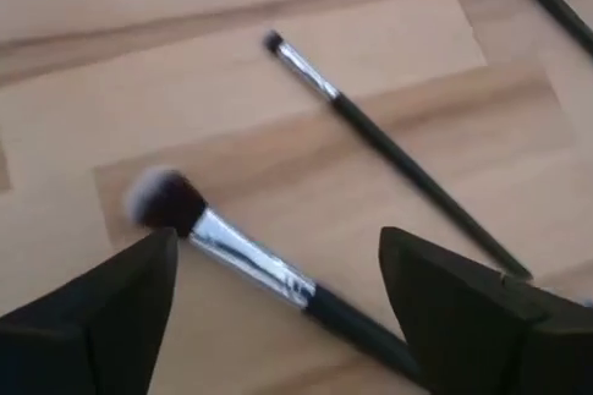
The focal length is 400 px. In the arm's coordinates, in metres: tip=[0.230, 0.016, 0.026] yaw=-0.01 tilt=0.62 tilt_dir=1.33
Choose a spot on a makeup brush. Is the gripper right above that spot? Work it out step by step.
Makeup brush: pixel (164, 201)
Spot straight below the gripper: (254, 257)
Error right in the image ≈ -0.034 m
Error up in the image ≈ 0.020 m
Image right, in the arm's axes = (cos(yaw), sin(yaw)) = (cos(-0.01), sin(-0.01)) = (1.000, -0.010)
Image up, in the arm's axes = (-sin(yaw), cos(yaw)) = (0.010, 1.000)
Move = error right × image right + error up × image up = -0.034 × (1.000, -0.010) + 0.020 × (0.010, 1.000) = (-0.034, 0.020) m
New position = tip + move = (0.230, 0.016) + (-0.034, 0.020) = (0.196, 0.036) m
Length of the move = √((-0.034)² + 0.020²) = 0.039 m
Lined up (within 0.02 m)? 0.039 ≥ 0.02, so no
